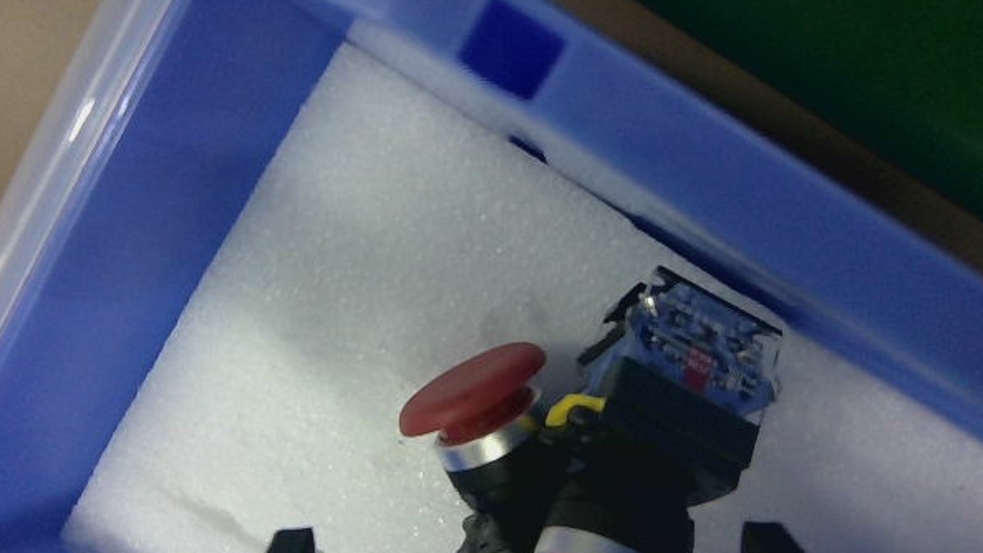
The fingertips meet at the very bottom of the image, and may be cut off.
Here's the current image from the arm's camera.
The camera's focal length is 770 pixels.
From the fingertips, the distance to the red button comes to 3.4 centimeters.
